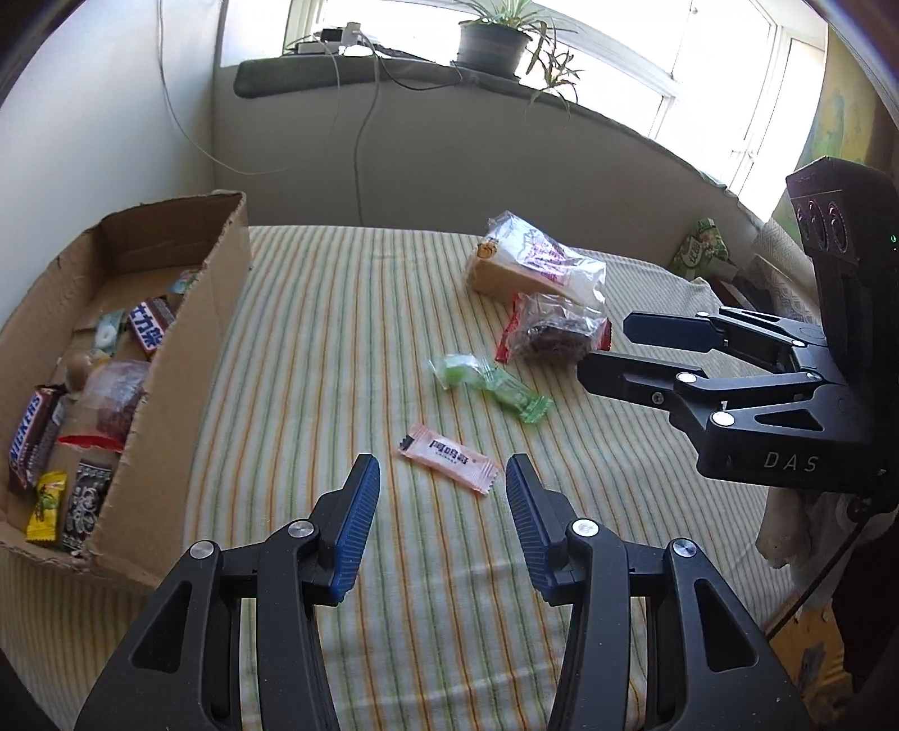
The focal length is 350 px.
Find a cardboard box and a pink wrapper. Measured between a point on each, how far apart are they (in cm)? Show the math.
Cardboard box: pixel (167, 359), depth ≈ 10.6 cm
Pink wrapper: pixel (450, 459), depth ≈ 17.0 cm
Difference across the image ≈ 12.4 cm
Depth difference = 17.0 - 10.6 = 6.4 cm
Distance = √(difference across the image² + depth difference²) = √(12.4² + 6.4²) = 14.0 cm
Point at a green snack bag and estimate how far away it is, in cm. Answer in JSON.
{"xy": [702, 250], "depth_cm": 71.9}
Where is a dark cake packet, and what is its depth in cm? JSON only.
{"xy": [553, 332], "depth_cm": 22.0}
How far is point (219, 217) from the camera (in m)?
0.21
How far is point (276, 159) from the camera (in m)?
0.50
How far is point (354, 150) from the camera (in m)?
0.52
